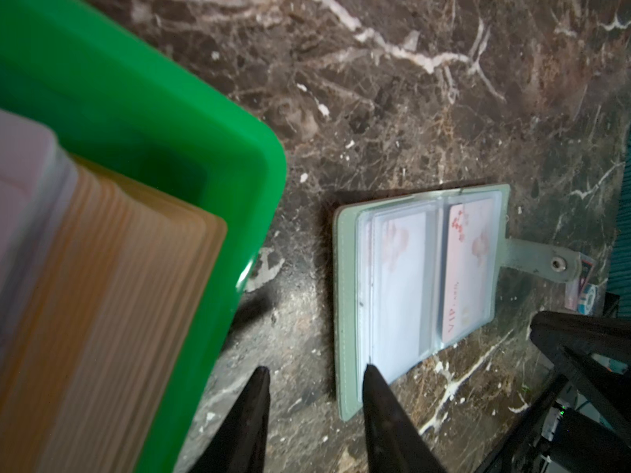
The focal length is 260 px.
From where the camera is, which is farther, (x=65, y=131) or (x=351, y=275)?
(x=351, y=275)

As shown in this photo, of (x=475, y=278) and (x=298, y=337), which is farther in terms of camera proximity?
(x=475, y=278)

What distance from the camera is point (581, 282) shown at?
0.32 meters

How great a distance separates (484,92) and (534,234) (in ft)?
0.50

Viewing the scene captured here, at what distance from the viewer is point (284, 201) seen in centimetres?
11.2

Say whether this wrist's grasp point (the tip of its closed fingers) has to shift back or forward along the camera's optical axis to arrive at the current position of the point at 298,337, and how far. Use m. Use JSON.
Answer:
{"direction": "forward", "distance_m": 0.032}

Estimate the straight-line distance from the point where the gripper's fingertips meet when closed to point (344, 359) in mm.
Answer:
43

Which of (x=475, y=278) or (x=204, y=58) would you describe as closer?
(x=204, y=58)

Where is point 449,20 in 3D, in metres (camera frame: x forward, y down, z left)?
(0.148, -0.115, -0.076)

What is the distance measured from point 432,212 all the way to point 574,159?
251mm

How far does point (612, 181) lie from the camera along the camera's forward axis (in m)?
0.36

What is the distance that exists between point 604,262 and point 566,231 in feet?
0.62

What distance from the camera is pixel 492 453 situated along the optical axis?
28.1 cm

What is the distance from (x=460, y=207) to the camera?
166mm

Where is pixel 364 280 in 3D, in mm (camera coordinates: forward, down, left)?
(131, 20, -24)

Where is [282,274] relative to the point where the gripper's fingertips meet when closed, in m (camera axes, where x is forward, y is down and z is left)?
(0.022, -0.033, 0.013)

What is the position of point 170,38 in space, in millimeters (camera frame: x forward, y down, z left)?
(82, -59, 46)

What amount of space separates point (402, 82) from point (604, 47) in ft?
1.04

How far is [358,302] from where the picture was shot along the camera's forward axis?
0.13m

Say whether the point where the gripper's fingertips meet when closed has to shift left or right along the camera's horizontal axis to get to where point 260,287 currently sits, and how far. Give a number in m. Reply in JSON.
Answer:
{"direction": "left", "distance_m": 0.022}

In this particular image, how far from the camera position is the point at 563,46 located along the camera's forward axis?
22.6cm

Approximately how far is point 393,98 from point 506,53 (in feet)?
0.39

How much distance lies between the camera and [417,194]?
152 mm

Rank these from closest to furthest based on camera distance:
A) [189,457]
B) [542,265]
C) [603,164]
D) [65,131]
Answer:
[65,131], [189,457], [542,265], [603,164]

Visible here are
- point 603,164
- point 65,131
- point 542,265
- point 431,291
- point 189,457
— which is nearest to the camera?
point 65,131

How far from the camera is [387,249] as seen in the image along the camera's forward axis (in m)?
0.13

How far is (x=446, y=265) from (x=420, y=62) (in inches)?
4.34
